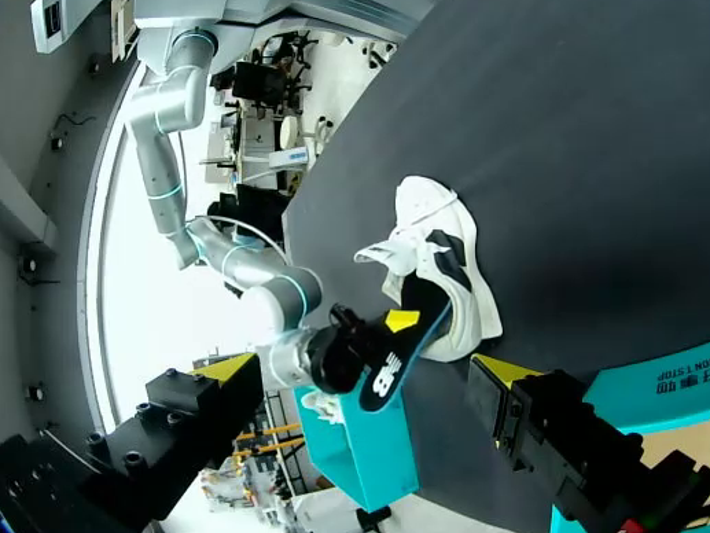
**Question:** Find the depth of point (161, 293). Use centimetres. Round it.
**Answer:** Approximately 272 centimetres

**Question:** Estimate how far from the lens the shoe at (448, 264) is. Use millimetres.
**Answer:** Approximately 368 millimetres

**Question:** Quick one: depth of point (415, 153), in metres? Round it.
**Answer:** Approximately 0.49 metres

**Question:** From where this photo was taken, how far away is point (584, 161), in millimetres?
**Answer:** Approximately 235 millimetres

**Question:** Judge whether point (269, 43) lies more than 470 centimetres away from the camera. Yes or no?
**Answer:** No

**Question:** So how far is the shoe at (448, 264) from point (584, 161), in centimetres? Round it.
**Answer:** Approximately 22 centimetres

